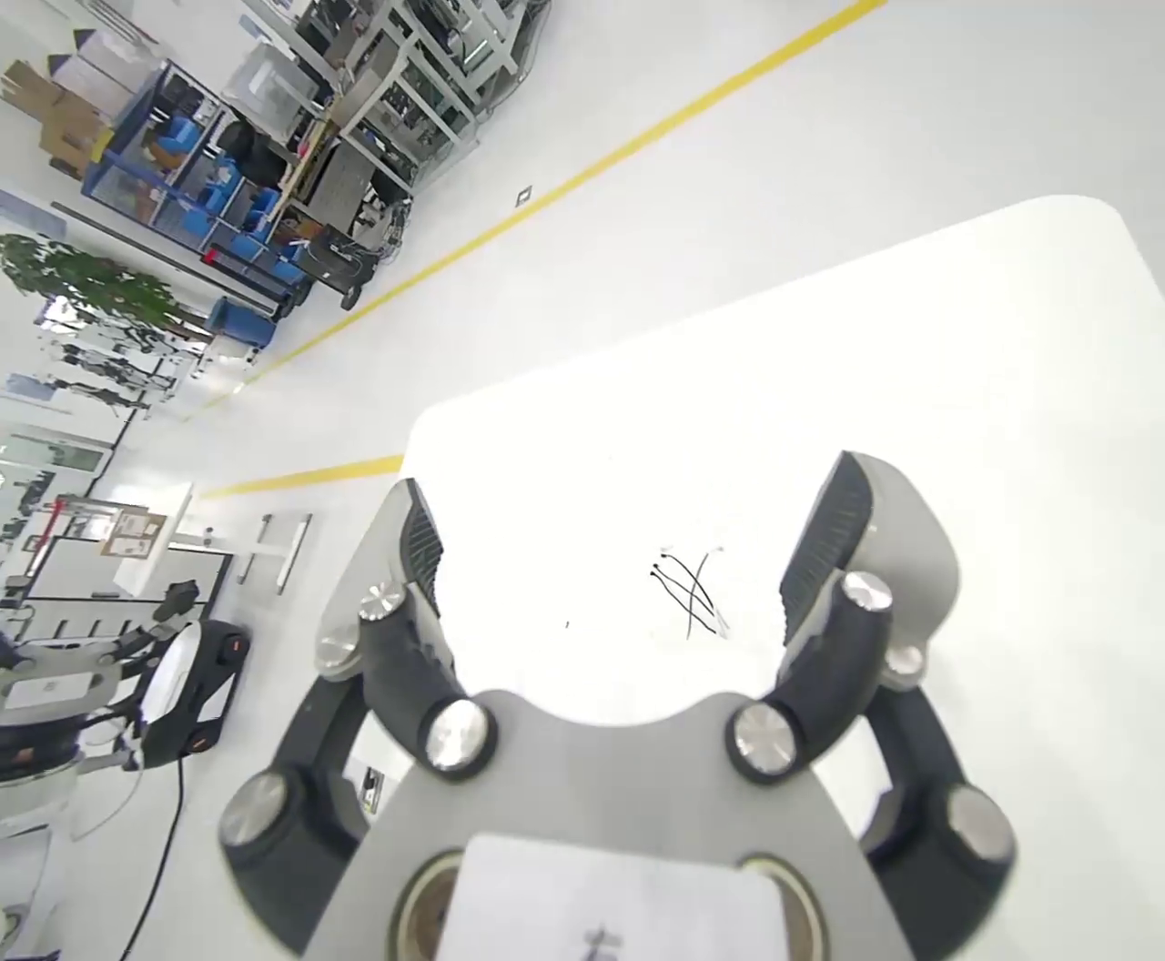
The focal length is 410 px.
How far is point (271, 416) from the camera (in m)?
3.694
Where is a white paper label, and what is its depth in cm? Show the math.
Pixel: (523, 899)
Endpoints: (453, 897), (779, 897)
Span in the image = 779 - 453 = 326 px
Physical span: about 3.5 cm
Depth = focal length * physical span / span in the image = 410 * 3.5 / 326 = 4.4 cm
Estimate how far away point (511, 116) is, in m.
2.949
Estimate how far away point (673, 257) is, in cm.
158.4
